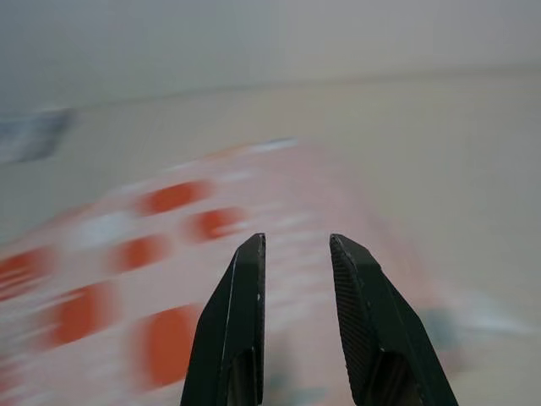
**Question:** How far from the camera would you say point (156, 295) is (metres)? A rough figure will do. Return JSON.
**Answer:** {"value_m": 0.30}

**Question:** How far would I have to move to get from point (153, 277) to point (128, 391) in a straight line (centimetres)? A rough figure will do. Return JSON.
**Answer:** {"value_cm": 9}

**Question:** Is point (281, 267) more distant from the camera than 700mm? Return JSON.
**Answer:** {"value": false}

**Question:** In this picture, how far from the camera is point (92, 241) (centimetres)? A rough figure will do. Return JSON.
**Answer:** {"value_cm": 35}

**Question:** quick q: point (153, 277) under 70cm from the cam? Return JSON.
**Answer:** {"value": true}

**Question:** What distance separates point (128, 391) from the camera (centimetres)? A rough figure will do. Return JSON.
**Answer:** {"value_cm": 26}

